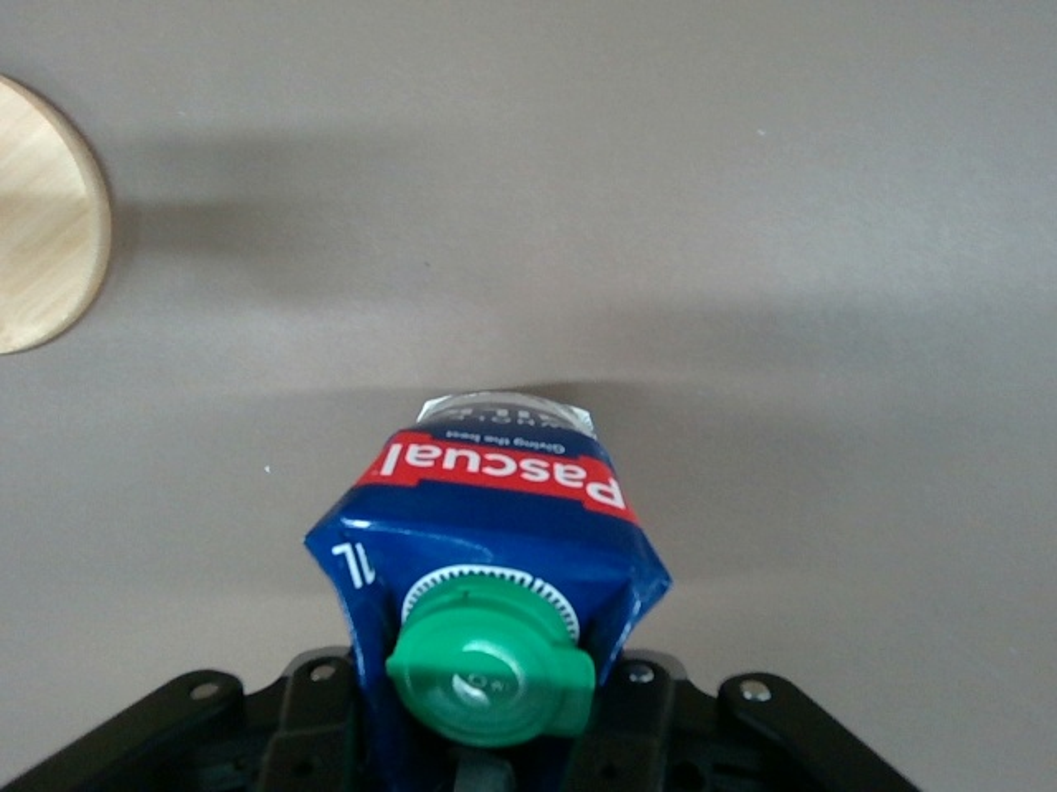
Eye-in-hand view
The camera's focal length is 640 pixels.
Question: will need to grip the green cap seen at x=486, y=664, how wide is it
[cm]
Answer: Around 3.4 cm.

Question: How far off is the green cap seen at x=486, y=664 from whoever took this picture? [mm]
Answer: Around 105 mm.

